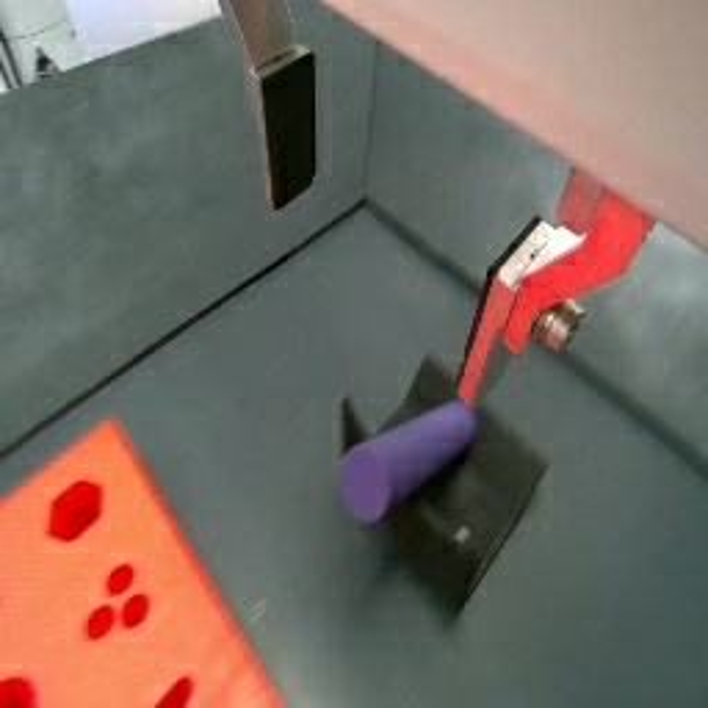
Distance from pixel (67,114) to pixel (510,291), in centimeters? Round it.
About 45 cm, straight-line.
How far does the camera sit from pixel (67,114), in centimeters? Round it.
Estimated at 40 cm.
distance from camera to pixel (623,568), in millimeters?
Looks like 323 mm.
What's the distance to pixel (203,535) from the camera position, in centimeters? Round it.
Estimated at 34 cm.
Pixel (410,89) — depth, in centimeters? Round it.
Somewhere near 54 cm.
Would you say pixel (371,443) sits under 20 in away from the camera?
yes
